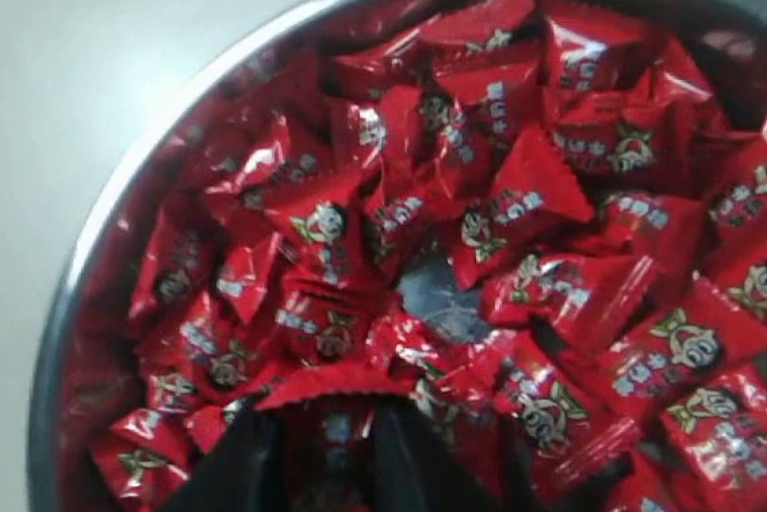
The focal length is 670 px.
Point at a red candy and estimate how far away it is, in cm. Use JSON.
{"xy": [537, 197], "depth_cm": 17.4}
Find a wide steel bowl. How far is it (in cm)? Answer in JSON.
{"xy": [85, 385], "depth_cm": 19.9}
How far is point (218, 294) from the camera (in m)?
0.205
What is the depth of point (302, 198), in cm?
19.0
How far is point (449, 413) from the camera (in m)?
0.168
